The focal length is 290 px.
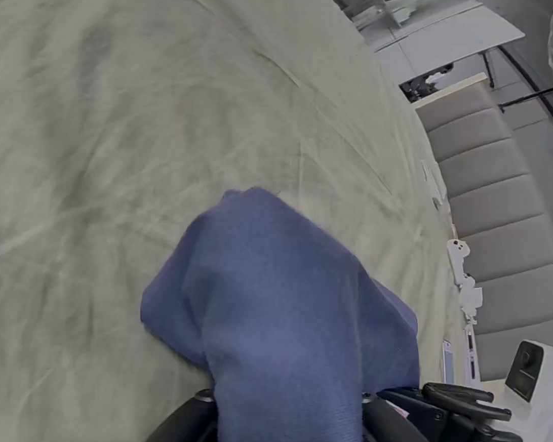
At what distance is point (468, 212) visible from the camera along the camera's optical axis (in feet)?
2.76

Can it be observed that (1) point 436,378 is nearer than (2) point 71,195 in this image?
No

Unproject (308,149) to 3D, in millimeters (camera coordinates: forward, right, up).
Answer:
(216, 24, 55)

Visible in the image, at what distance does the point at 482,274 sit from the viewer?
0.74 metres

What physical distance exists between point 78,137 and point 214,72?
0.10m

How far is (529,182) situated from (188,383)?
1.09 m

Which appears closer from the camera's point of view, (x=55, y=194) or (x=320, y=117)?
(x=55, y=194)

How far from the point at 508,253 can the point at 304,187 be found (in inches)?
34.52

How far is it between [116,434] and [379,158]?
0.40 metres

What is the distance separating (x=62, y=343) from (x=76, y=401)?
0.058ft

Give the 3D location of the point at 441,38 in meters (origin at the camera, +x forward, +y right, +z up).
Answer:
(2.346, 1.684, 1.985)

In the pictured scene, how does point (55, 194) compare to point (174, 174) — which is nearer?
point (55, 194)

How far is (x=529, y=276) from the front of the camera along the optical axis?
636 millimetres

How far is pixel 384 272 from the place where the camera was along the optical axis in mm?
264

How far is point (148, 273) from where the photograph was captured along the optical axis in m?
0.09

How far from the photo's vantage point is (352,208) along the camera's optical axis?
24.5cm

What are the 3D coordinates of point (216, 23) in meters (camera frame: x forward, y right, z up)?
(0.177, -0.044, 0.145)

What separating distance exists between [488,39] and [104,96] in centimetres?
320.9

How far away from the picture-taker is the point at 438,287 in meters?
0.45

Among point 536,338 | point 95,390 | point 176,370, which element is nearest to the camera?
point 95,390

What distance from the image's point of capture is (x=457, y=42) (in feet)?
7.11

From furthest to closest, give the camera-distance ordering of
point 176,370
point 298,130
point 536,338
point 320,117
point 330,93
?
point 536,338
point 330,93
point 320,117
point 298,130
point 176,370

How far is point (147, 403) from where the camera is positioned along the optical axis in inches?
2.98
